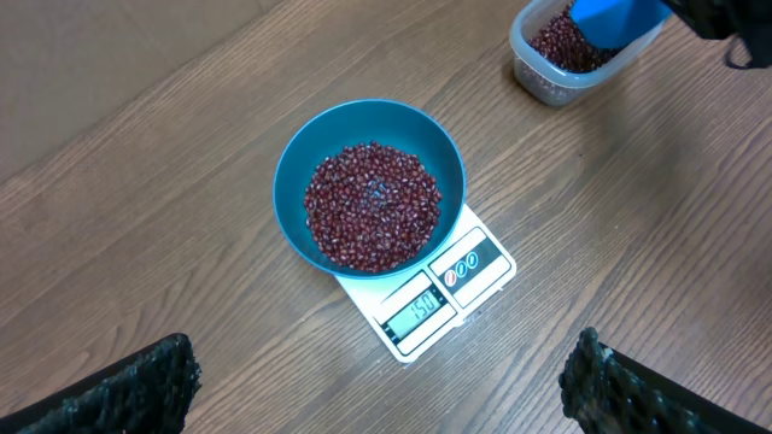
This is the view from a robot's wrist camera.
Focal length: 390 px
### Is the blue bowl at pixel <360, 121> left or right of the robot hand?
left

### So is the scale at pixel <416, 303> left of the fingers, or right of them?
right

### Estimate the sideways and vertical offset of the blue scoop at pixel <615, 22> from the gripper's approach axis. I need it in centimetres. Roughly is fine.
21 centimetres to the right, 8 centimetres up

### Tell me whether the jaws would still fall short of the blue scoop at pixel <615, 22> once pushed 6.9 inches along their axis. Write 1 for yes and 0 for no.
1

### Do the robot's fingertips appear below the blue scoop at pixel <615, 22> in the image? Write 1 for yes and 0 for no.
1

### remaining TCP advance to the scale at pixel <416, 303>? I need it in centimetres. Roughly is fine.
24 centimetres

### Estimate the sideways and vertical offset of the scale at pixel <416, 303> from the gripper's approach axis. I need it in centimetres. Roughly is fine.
3 centimetres to the right, 17 centimetres down

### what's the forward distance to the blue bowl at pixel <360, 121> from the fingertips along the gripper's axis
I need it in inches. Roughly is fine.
13 inches

